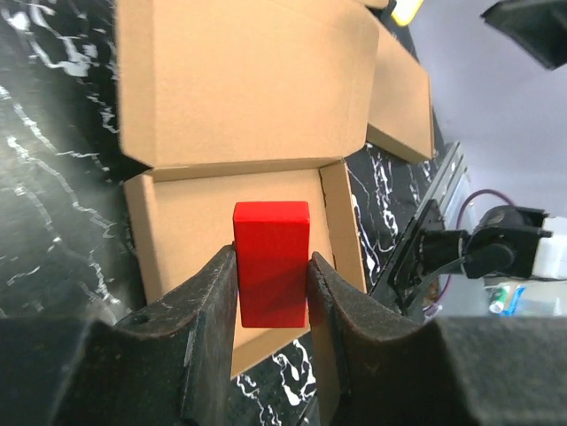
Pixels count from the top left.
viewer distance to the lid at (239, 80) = 21.9 cm.
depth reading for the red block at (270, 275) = 13.7 cm.
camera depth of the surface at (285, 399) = 29.2 cm.
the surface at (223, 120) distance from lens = 21.7 cm.
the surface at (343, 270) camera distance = 35.1 cm.
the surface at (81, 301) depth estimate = 18.8 cm.
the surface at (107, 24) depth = 21.0 cm.
